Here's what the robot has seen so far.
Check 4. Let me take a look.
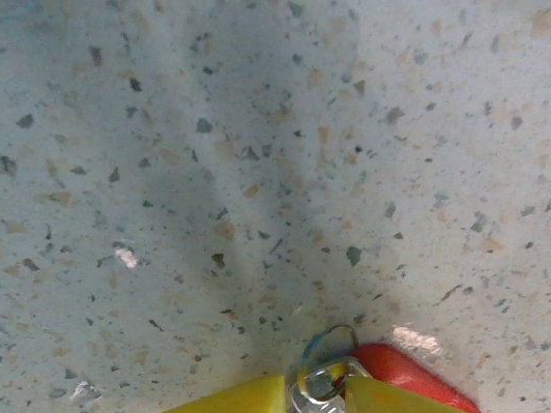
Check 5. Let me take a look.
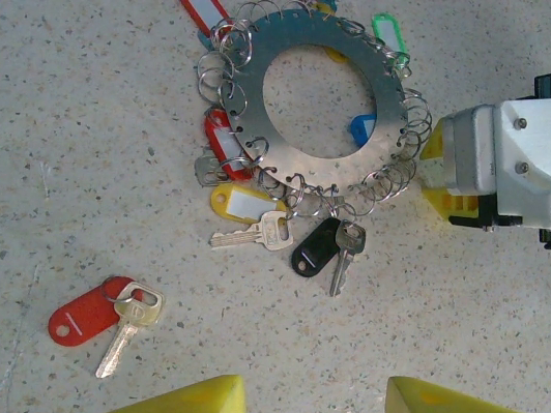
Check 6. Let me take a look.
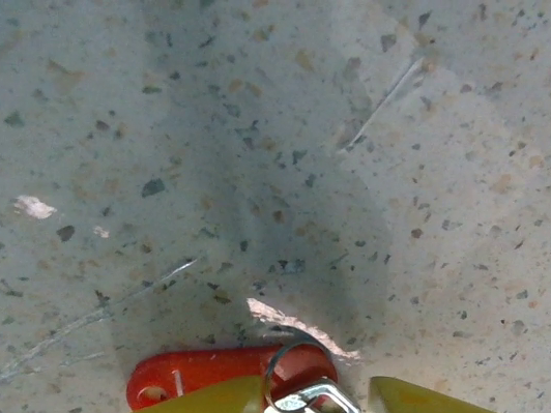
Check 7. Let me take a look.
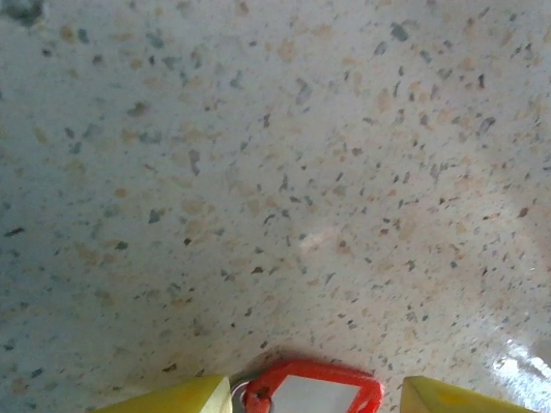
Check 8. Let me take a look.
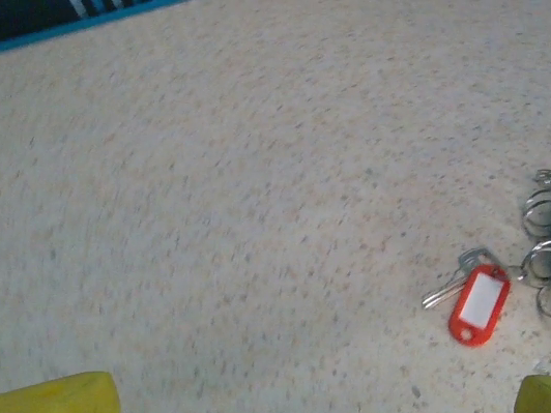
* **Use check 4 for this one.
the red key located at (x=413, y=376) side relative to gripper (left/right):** right
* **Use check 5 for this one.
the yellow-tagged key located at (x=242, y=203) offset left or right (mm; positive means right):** -47
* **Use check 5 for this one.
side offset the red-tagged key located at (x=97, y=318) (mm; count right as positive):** -116
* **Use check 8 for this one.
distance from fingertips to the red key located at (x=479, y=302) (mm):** 156
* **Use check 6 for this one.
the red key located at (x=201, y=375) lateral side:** left
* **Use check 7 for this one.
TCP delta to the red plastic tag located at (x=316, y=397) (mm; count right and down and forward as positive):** [+0, +19, +17]
